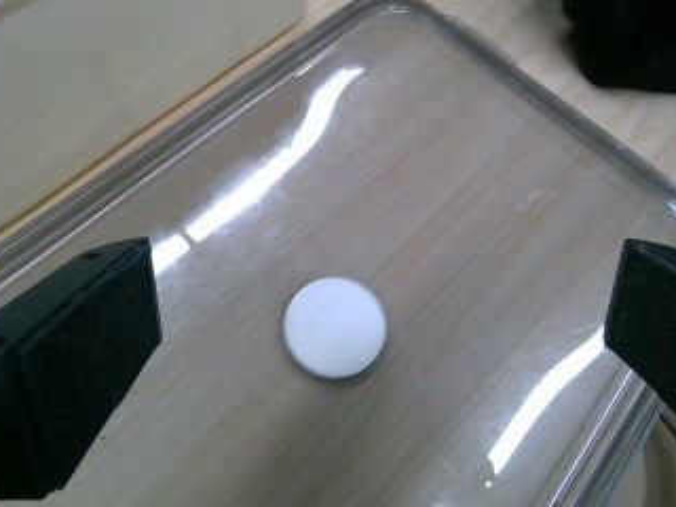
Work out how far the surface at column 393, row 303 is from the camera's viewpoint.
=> 170 mm
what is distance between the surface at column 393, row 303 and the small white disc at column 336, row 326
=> 24 mm
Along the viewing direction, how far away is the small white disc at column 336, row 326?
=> 161 mm
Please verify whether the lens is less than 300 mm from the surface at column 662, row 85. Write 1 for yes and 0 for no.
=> 1
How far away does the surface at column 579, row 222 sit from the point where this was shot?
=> 190 mm
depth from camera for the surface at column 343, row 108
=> 201 mm
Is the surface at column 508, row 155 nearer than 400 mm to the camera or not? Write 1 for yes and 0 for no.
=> 1
